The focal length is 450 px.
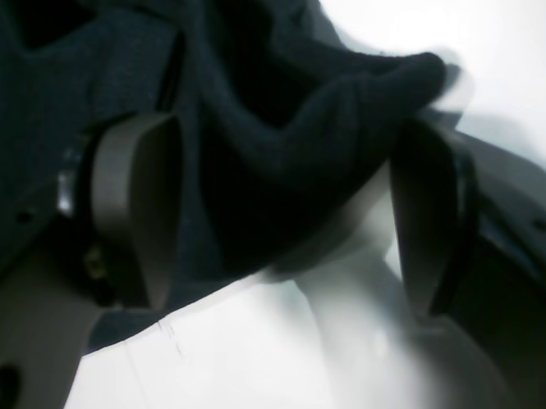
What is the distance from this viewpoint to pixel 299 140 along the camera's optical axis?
0.104m

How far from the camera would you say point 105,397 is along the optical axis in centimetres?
22.5

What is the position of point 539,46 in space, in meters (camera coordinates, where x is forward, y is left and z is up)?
(0.086, -0.052, 0.031)

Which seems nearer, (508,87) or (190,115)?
(508,87)

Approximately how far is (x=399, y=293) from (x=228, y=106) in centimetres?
6.5

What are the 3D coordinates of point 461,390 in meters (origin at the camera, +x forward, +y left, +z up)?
(0.110, -0.046, -0.045)

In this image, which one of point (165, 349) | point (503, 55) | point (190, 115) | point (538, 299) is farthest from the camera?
point (165, 349)

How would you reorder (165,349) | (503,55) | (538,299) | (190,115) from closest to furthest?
(538,299) → (503,55) → (190,115) → (165,349)

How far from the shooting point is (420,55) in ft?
0.327

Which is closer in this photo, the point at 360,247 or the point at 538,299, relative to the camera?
the point at 538,299

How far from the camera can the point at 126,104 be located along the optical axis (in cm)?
15.1

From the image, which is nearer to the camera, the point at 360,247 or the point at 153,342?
the point at 360,247

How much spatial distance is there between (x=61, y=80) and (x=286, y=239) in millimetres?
119

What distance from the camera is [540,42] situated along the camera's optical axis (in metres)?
0.086

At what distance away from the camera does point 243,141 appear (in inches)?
4.47

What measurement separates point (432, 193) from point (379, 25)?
0.047 meters

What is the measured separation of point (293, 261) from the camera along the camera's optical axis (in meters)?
0.127

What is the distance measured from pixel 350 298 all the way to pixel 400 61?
65 millimetres

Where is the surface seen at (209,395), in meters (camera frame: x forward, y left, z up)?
(0.173, 0.024, -0.072)

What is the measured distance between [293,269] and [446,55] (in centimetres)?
6.9

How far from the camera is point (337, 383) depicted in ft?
0.441

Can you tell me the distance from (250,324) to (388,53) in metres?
0.097

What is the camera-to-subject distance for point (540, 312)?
62 mm
